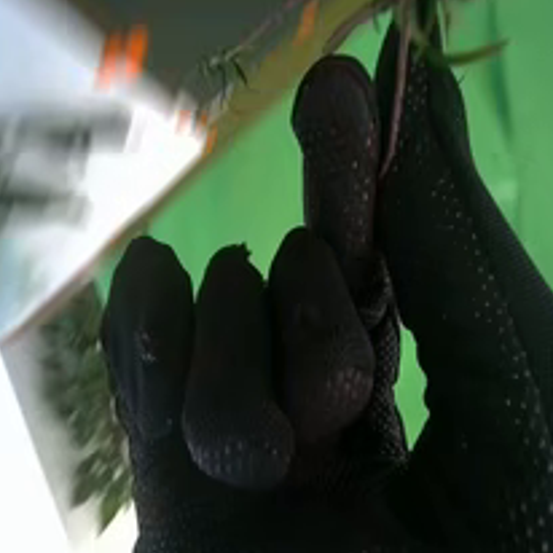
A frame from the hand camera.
Which one's further back, pixel (81,49) or pixel (71,229)?
pixel (71,229)
Can you measure pixel (261,68) to pixel (127,532)? [mm]
3300 mm
Check whether the distance from the camera to pixel (28,92) is below 300 mm.
yes
Tell me if pixel (14,291) is farther away than pixel (30,409).
no
Which of these two is further from the camera: pixel (127,532), pixel (261,68)?
pixel (127,532)
Pixel (30,409) from pixel (28,92), distance? [mm]
3068 mm
So how far is pixel (14,291) from pixel (81,49)? [mm]
232 mm
